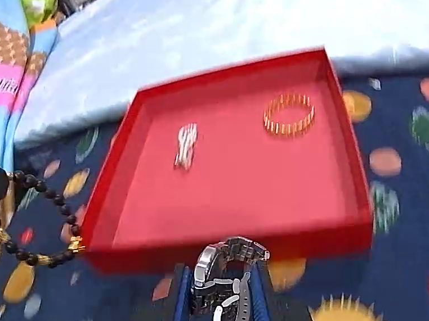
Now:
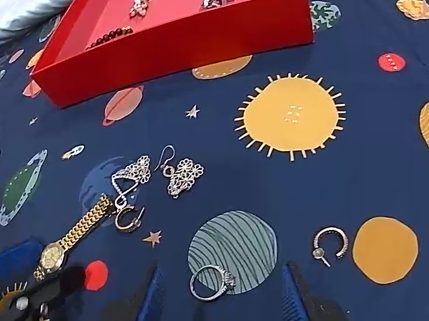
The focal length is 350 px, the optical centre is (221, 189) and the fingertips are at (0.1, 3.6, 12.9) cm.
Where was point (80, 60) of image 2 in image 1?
[127, 249]
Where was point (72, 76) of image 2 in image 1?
[118, 257]
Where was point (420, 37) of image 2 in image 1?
out of view
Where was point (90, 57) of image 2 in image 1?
[139, 249]
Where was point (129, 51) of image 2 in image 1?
[180, 250]
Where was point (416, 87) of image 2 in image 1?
out of view
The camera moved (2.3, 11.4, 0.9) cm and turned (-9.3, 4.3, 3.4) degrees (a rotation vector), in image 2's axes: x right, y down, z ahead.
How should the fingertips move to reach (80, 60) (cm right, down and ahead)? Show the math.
Same point in image 1: (127, 249)
Lens distortion: too large to triangulate
Depth by eye ≈ 25.6 cm
Right of the camera ≈ -11.5 cm
Down from the camera ≈ -10.6 cm
Offset = (right, down, depth) - fingertips = (-11.5, -10.6, 25.6) - (0.1, 3.6, 12.9) = (-11.6, -14.2, 12.7) cm
Between the fingers? no
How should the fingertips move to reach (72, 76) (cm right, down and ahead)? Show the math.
Same point in image 1: (118, 257)
Lens distortion: too large to triangulate
Depth by eye ≈ 26.9 cm
Right of the camera ≈ -12.7 cm
Down from the camera ≈ -9.7 cm
Offset = (right, down, depth) - fingertips = (-12.7, -9.7, 26.9) - (0.1, 3.6, 12.9) = (-12.8, -13.3, 14.0) cm
Between the fingers? no
